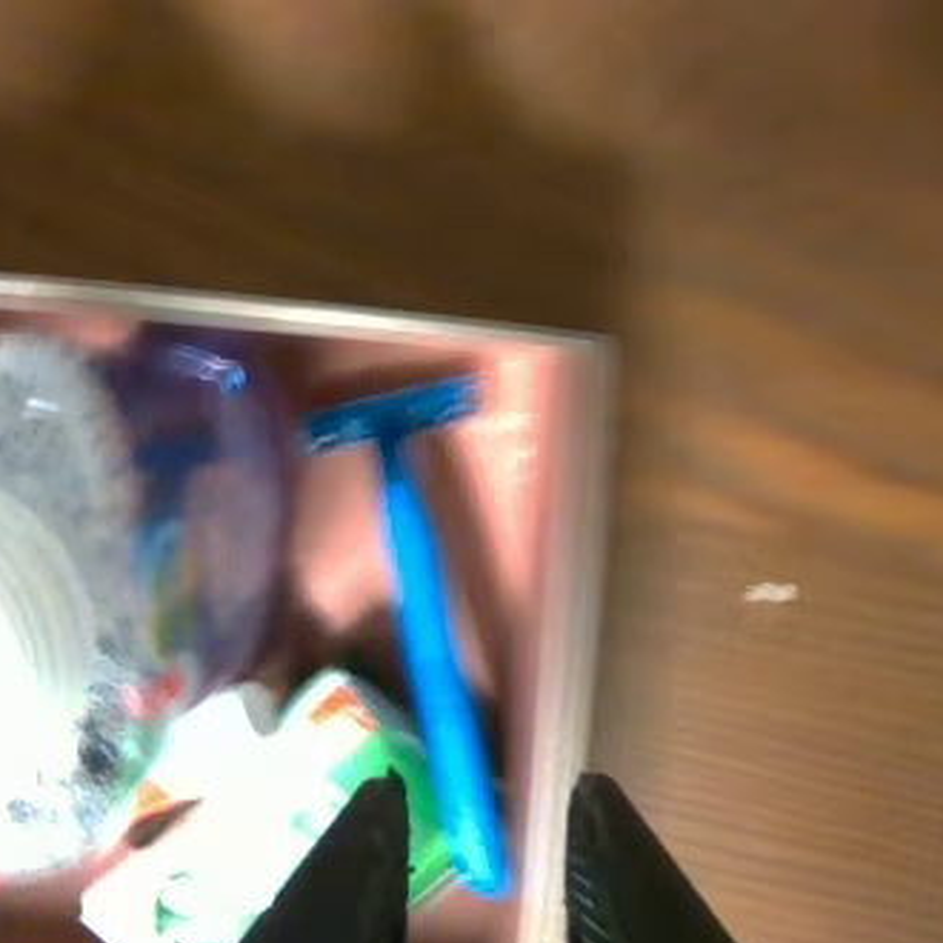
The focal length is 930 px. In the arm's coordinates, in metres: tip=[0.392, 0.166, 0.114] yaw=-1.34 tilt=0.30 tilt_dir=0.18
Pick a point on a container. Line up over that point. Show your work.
Container: pixel (510, 467)
Where the gripper would land: (480, 585)
Offset right in the image ≈ 0.007 m
Offset up in the image ≈ 0.029 m
Image right, in the arm's axes = (cos(yaw), sin(yaw)) = (cos(-1.34), sin(-1.34)) = (0.229, -0.973)
Image up, in the arm's axes = (-sin(yaw), cos(yaw)) = (0.973, 0.229)
Move = offset right × image right + offset up × image up = 0.007 × (0.229, -0.973) + 0.029 × (0.973, 0.229) = (0.030, 0.000) m
Goal = tip + move = (0.392, 0.166) + (0.030, 0.000) = (0.422, 0.166) m
Length of the move = √(0.030² + 0.000²) = 0.030 m
Lined up to begin with (within 0.02 m)? 0.030 ≥ 0.02, so no
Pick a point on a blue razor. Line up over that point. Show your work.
Blue razor: pixel (390, 415)
Where the gripper would land: (480, 585)
Offset right in the image ≈ -0.021 m
Offset up in the image ≈ 0.041 m
Image right, in the arm's axes = (cos(yaw), sin(yaw)) = (cos(-1.34), sin(-1.34)) = (0.229, -0.973)
Image up, in the arm's axes = (-sin(yaw), cos(yaw)) = (0.973, 0.229)
Move = offset right × image right + offset up × image up = -0.021 × (0.229, -0.973) + 0.041 × (0.973, 0.229) = (0.035, 0.030) m
Goal = tip + move = (0.392, 0.166) + (0.035, 0.030) = (0.427, 0.196) m
Length of the move = √(0.035² + 0.030²) = 0.046 m
Lined up to begin with (within 0.02 m)? 0.046 ≥ 0.02, so no
